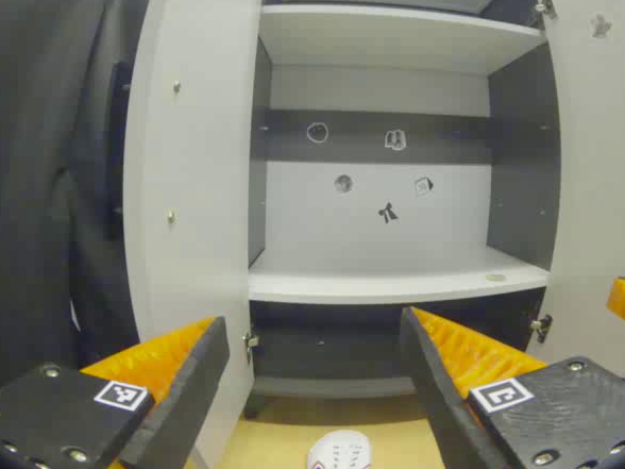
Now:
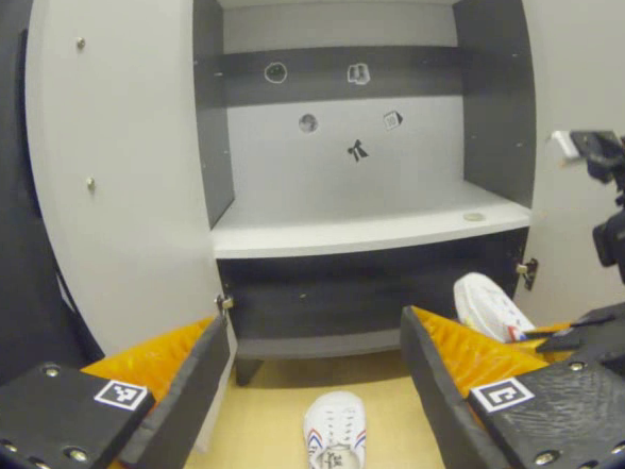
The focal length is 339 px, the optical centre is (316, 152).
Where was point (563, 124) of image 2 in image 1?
[584, 188]
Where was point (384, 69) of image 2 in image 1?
[419, 136]
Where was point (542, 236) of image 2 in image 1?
[558, 294]
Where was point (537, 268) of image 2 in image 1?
[550, 324]
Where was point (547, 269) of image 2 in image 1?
[560, 325]
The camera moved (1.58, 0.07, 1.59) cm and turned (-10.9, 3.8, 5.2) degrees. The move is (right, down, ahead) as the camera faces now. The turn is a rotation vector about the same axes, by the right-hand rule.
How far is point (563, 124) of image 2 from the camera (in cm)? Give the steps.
In image 1: (584, 188)
Lens distortion: too large to triangulate
Depth: about 23.4 cm
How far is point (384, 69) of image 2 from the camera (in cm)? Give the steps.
In image 1: (419, 136)
Lens distortion: too large to triangulate
Depth: about 40.6 cm
